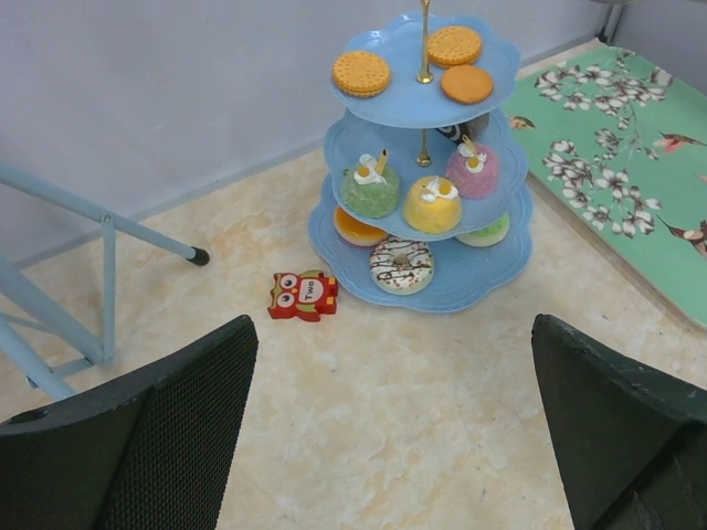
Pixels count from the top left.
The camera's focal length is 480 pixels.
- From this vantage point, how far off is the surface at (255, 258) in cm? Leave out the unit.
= 56.7
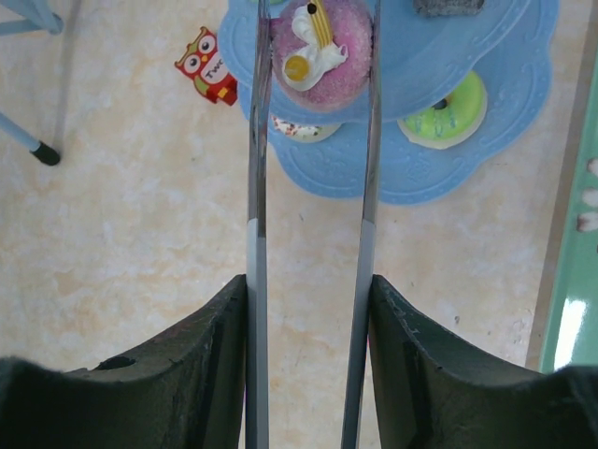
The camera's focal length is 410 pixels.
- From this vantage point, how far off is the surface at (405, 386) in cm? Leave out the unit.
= 8.6
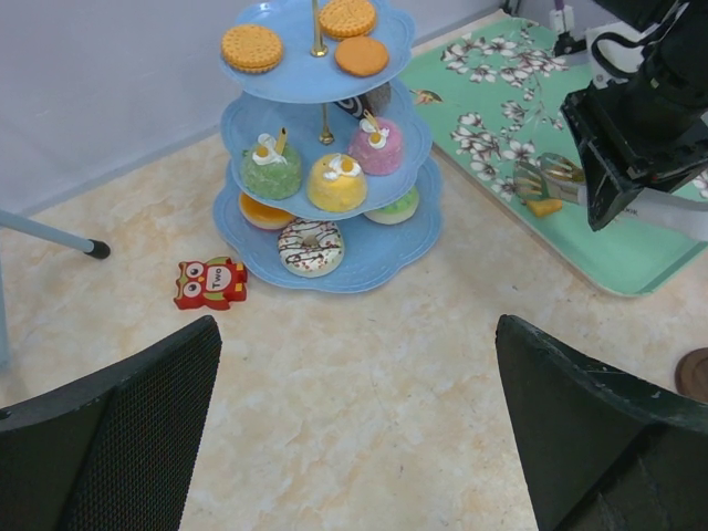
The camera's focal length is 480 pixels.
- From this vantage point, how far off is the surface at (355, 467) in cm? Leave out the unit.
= 40.8
